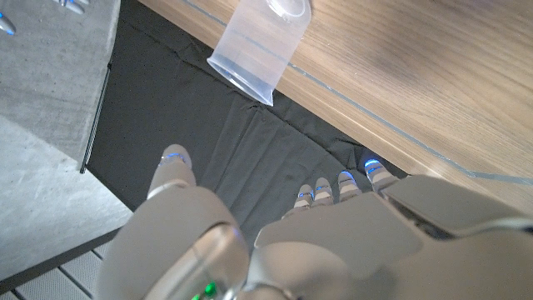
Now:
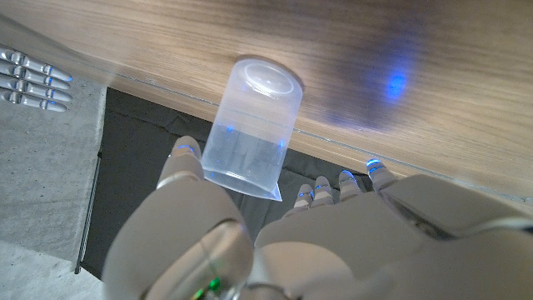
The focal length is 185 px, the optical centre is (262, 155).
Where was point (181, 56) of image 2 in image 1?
out of view
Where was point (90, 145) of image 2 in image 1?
[101, 53]
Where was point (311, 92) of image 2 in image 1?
[318, 18]
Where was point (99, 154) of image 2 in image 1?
[109, 65]
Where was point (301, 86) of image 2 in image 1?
[311, 8]
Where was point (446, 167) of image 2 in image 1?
[421, 129]
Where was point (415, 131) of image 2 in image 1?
[399, 77]
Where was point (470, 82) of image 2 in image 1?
[436, 15]
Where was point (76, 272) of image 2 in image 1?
[81, 172]
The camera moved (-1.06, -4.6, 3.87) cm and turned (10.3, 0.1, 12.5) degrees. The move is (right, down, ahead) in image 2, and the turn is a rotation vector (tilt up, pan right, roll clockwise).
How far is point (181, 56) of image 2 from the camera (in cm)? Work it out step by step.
Match in image 1: out of view, so can't triangulate
Depth by eye ~ 16.8 cm
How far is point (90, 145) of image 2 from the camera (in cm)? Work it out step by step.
Match in image 1: (101, 53)
Lens distortion: small, but non-square pixels can throw off triangulation
Depth by eye ~ 66.2 cm
